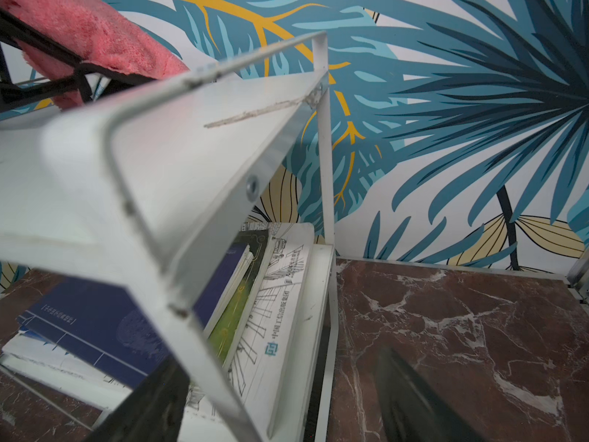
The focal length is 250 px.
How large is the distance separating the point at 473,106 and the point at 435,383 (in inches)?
14.24

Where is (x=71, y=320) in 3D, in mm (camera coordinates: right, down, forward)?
(-198, 82, 210)

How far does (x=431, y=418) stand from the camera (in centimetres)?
6.4

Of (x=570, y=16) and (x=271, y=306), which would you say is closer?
(x=271, y=306)

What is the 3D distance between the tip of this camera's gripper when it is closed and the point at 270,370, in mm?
107

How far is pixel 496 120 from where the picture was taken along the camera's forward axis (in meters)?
0.371

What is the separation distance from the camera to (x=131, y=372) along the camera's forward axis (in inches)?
6.82

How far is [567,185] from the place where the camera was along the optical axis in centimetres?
40.0

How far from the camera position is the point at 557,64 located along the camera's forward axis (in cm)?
32.6

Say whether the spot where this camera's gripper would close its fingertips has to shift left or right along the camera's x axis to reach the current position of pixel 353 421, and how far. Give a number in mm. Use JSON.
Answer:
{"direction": "right", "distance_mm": 78}

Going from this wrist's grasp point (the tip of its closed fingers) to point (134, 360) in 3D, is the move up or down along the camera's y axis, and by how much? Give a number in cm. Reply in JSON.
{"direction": "down", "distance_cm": 4.8}

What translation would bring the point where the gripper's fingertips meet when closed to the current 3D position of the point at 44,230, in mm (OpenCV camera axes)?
(-72, -46, -23)

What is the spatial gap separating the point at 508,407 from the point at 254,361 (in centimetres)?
33.8

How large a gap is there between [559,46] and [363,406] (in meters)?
0.481

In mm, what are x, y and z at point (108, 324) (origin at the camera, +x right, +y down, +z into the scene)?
(-158, 82, 203)

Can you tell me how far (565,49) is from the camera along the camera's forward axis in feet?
1.039

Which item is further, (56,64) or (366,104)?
(366,104)

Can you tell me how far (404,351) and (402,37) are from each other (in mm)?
411

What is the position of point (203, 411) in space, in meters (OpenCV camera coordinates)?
(-0.064, 0.123, 0.170)

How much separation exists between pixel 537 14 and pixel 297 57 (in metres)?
0.288

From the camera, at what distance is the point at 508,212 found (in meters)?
0.442

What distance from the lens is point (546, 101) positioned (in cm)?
34.8

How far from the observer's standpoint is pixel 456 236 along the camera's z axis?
1.588 ft

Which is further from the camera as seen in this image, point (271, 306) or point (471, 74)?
point (471, 74)

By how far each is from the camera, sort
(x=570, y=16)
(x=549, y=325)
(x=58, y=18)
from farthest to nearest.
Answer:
(x=549, y=325)
(x=570, y=16)
(x=58, y=18)

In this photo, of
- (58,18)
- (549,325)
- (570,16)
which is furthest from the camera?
(549,325)
